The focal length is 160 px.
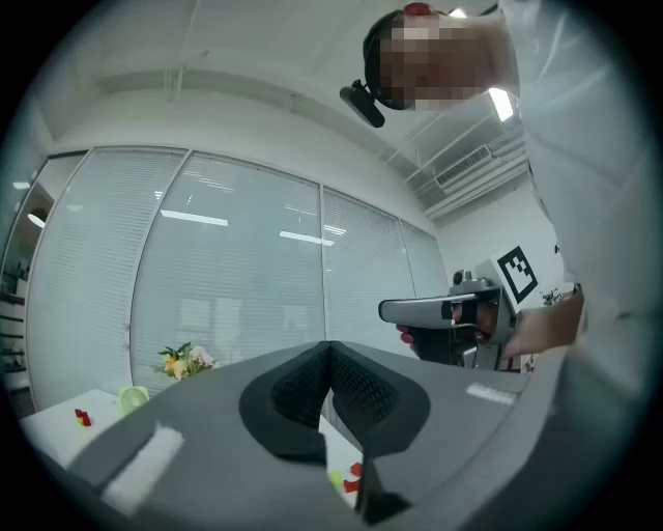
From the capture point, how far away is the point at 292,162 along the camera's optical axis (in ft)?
3.91

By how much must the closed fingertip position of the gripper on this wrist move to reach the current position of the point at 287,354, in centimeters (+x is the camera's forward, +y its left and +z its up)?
(-2.3, 3.5, -0.2)

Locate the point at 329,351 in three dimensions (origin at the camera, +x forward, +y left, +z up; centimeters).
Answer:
(10.0, 0.1, -6.0)

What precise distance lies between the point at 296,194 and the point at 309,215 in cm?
19.6

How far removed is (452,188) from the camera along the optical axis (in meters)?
1.93

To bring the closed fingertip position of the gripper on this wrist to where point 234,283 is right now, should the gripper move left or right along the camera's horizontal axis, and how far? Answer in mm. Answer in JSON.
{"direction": "left", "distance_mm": 519}

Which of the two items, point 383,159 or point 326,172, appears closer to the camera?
point 326,172

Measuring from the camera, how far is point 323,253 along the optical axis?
1065mm

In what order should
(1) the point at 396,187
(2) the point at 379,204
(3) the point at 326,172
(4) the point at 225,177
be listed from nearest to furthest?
(4) the point at 225,177 < (3) the point at 326,172 < (2) the point at 379,204 < (1) the point at 396,187

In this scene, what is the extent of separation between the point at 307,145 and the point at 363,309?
64.56 inches

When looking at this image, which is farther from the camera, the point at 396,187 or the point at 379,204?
the point at 396,187

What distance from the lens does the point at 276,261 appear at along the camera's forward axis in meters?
0.89

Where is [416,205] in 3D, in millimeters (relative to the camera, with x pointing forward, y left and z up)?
(2220, -1346, 938)

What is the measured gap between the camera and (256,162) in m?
0.98

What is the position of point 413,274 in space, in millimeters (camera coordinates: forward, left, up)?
(1568, -879, -101)

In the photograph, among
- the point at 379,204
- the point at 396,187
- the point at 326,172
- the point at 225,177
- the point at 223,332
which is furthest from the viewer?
the point at 396,187

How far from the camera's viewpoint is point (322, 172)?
1338mm

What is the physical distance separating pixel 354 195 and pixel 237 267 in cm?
119.7

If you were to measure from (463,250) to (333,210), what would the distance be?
212.8 cm

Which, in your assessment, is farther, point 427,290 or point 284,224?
point 427,290

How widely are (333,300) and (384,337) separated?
0.54 m

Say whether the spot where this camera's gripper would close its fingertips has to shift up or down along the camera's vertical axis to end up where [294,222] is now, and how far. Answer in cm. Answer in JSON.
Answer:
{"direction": "up", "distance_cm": 34.2}

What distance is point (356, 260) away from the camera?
47.23 inches

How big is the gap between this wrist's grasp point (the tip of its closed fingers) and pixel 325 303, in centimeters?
87.3

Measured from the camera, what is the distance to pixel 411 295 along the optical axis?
1.44 meters

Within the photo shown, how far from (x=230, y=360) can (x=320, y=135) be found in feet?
7.37

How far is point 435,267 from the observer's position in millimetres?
1924
